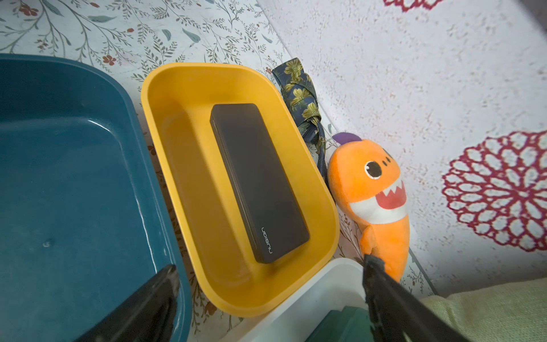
TCP aim correction toward the white tub @ 310,284 (cm; use signs: + is right and down): (4, 8)
gap fingertips the blue tub @ 74,177 (cm): 21
lateral correction for the green case @ 340,323: right
remaining stroke from the gripper tips to the white tub @ 310,284 (cm): 5
the green case @ 340,323 approach depth from fingertips (cm): 5
